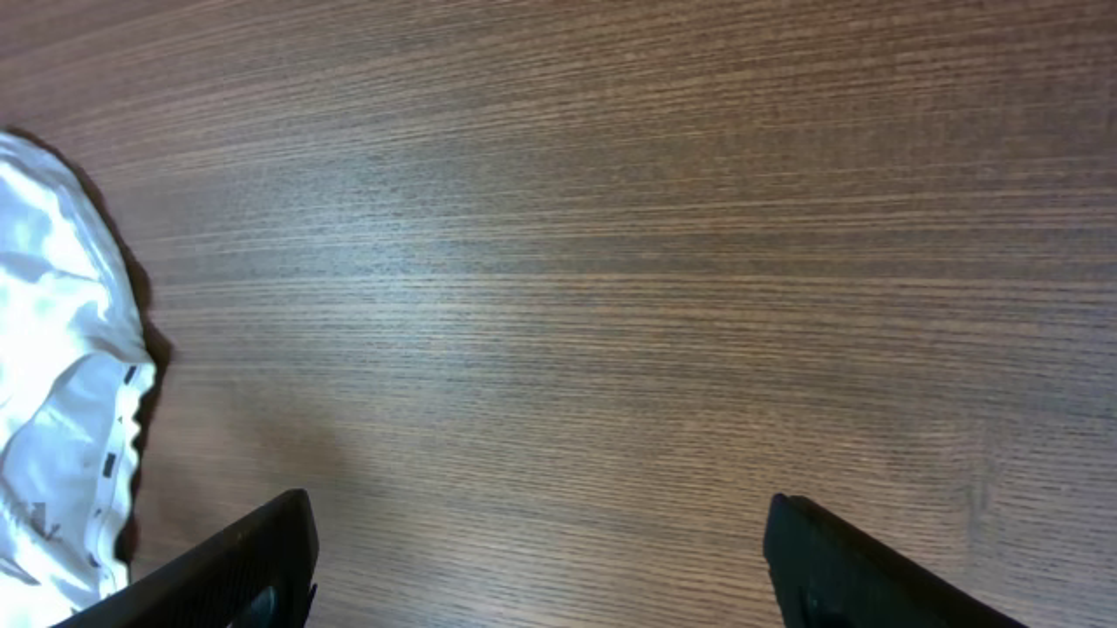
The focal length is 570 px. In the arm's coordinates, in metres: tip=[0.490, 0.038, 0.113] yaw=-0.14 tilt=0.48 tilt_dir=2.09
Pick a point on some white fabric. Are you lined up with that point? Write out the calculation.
White fabric: at (72, 341)
Going straight down, the gripper lands at: (653, 389)
Gap right in the picture ~ -0.311 m
Gap up in the picture ~ 0.005 m
Picture right, in the arm's axes = (cos(yaw), sin(yaw)) = (cos(-0.14), sin(-0.14)) = (0.990, -0.140)
Picture up, in the arm's axes = (-sin(yaw), cos(yaw)) = (0.140, 0.990)
Move = gap right * picture right + gap up * picture up = -0.311 * (0.990, -0.140) + 0.005 * (0.140, 0.990) = (-0.307, 0.048) m
New position = tip + move = (0.490, 0.038) + (-0.307, 0.048) = (0.183, 0.086) m
Length of the move = sqrt((-0.307)**2 + 0.048**2) = 0.311 m
Lined up (within 0.02 m)? 0.311 >= 0.02, so no
